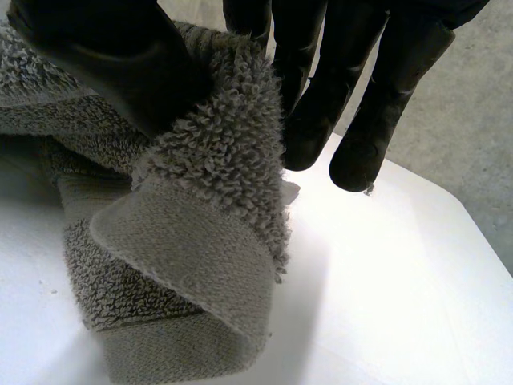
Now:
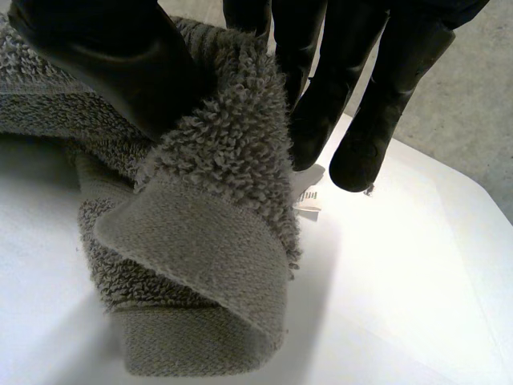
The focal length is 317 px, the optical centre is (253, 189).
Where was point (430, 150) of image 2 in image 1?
[407, 163]
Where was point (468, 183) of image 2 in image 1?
[444, 195]
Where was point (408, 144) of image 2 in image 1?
[386, 158]
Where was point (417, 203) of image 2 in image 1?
[392, 217]
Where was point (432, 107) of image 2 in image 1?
[408, 122]
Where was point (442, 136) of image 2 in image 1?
[419, 150]
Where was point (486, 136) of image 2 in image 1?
[460, 150]
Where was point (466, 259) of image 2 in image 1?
[439, 272]
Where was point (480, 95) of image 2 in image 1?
[452, 111]
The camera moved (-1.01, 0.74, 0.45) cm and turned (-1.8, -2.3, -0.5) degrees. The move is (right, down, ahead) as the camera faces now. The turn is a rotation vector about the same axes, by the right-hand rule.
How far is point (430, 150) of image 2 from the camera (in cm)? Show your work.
Same point in image 1: (407, 163)
Lens distortion: small
Corrected for the turn = (407, 163) rotated by (1.8, 2.3, 0.5) degrees = (424, 154)
Disparity in x = 424 - 430 = -6 px, too small to triangulate
Depth by eye ~ 62.3 cm
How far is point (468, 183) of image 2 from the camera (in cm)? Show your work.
Same point in image 1: (444, 195)
Lens distortion: small
Corrected for the turn = (444, 195) rotated by (1.8, 2.3, 0.5) degrees = (462, 187)
Disparity in x = 462 - 468 = -6 px, too small to triangulate
Depth by eye ~ 57.5 cm
